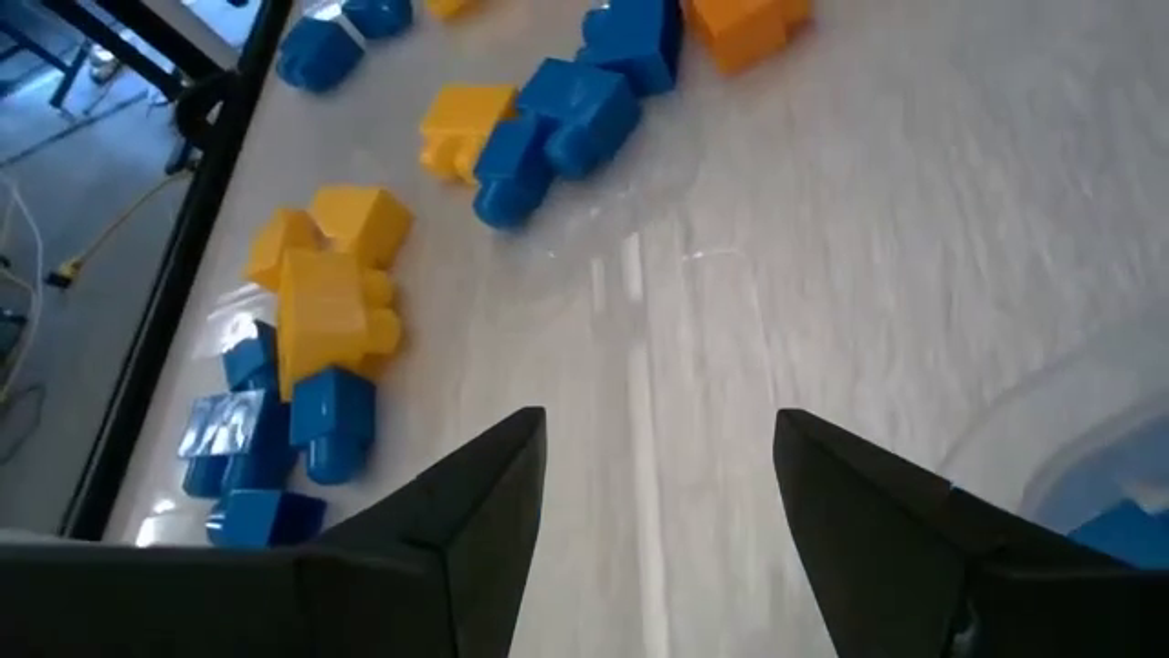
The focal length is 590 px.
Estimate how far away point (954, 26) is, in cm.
28.4
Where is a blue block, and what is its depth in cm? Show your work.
Location: (614, 53)
Edge pixels: (581, 48), (680, 48)
Span in pixels = 680 - 581 = 99 px
Physical span ~ 5.7 cm
Depth = focal length * physical span / span in pixels = 590 * 5.7 / 99 = 34.0 cm
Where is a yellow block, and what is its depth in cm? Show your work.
Location: (472, 106)
Edge pixels: (436, 173), (486, 86)
Span in pixels = sqrt((486 - 436)**2 + (173 - 86)**2) = 100 px
Physical span ~ 6.2 cm
Depth = focal length * physical span / span in pixels = 590 * 6.2 / 100 = 36.6 cm
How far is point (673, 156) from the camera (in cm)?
32.4
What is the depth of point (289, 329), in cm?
31.8
